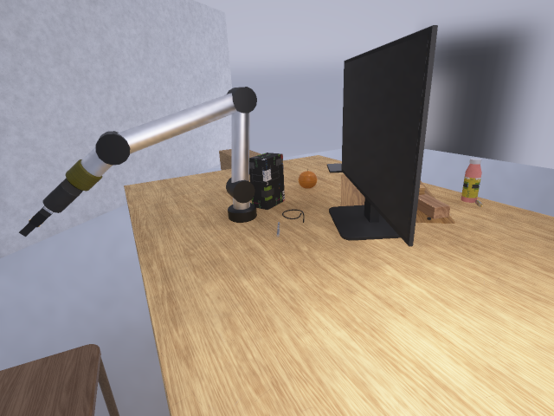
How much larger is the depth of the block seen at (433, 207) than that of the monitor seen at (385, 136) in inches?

about 8.0in

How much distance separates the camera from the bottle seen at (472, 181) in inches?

about 37.7in

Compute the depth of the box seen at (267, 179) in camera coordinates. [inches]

about 38.5in

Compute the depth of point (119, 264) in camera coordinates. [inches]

about 95.7in

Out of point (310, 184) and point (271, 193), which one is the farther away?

point (310, 184)

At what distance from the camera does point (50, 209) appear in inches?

about 26.2in

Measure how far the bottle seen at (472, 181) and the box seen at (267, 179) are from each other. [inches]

about 24.5in

